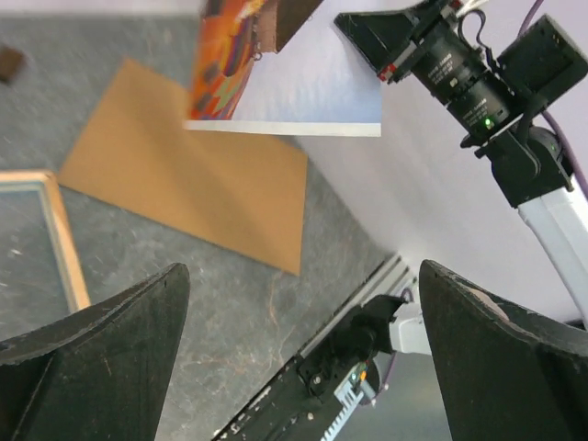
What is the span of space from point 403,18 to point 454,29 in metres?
0.052

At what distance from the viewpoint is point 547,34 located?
1.123 feet

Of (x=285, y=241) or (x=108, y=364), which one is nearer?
(x=108, y=364)

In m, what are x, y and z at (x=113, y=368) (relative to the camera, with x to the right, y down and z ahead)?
(-0.041, 0.034, 0.091)

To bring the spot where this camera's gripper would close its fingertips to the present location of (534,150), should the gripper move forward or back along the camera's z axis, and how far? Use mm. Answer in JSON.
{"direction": "forward", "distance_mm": 224}

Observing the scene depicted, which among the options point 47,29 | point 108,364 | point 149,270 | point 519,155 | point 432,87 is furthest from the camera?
point 47,29

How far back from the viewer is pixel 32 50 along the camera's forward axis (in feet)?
2.064

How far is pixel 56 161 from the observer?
0.568m

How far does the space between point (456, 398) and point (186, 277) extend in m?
0.100

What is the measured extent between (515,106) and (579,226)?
133 millimetres

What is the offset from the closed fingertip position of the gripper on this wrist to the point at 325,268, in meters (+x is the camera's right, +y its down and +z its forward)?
(0.058, 0.074, 0.616)

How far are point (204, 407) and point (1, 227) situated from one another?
0.337 m

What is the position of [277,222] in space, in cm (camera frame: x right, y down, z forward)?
(-2.9, 0.4, 74.9)

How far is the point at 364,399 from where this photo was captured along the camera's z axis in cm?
66.7

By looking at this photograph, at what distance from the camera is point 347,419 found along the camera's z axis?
63.1 cm

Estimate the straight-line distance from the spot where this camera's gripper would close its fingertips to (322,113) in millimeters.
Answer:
335

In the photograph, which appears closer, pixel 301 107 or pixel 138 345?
pixel 138 345

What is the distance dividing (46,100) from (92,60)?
12.8 centimetres

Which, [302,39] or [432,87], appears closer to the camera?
[432,87]

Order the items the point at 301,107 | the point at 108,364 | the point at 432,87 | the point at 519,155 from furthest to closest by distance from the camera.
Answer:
the point at 301,107 → the point at 432,87 → the point at 519,155 → the point at 108,364

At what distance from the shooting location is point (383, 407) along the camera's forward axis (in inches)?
26.91

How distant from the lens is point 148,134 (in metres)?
0.674

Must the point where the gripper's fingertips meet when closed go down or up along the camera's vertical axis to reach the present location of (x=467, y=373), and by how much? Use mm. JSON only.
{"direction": "down", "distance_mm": 21}

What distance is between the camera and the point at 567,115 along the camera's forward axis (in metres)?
0.612

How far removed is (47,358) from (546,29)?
16.80 inches

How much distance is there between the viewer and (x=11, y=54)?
0.589 m

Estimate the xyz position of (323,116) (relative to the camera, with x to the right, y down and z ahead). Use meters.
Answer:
(0.034, -0.118, 0.451)
